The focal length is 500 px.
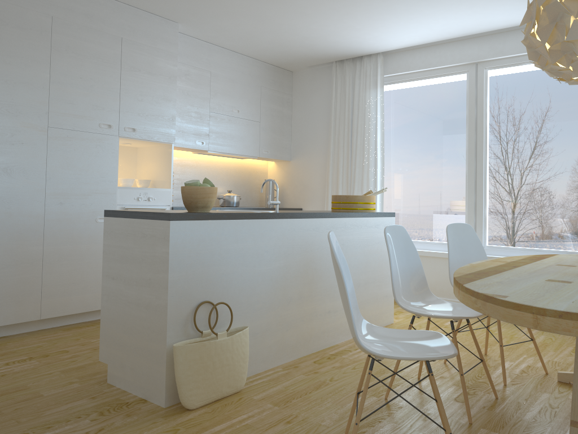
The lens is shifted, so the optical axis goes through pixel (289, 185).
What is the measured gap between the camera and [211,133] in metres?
5.35

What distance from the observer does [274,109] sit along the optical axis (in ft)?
20.2

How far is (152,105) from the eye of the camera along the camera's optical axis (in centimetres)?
453

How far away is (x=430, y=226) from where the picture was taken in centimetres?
530

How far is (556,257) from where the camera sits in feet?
9.61

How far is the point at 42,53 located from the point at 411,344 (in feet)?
11.0

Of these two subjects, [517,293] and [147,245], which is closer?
[517,293]

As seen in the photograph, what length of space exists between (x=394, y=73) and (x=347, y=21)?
1127mm

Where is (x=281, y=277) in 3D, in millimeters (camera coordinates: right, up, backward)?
(-44, -575, -3135)

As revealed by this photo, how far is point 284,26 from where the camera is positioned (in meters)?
4.81

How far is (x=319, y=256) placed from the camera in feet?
11.3

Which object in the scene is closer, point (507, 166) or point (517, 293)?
point (517, 293)

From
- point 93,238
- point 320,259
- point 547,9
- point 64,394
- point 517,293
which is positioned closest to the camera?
point 517,293

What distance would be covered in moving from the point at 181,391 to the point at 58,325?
2042mm

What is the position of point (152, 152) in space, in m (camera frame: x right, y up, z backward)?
(-1.35, 0.33, -4.92)

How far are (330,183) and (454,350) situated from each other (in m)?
4.11

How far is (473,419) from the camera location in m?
2.38

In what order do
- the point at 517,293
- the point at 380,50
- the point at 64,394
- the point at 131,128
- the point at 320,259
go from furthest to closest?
1. the point at 380,50
2. the point at 131,128
3. the point at 320,259
4. the point at 64,394
5. the point at 517,293

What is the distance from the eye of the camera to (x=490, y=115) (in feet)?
16.3

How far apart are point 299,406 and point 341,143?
3758 millimetres

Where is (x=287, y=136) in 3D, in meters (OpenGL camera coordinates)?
(-0.03, 0.62, -6.35)

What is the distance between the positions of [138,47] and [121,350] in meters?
2.76

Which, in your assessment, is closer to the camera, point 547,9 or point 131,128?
point 547,9
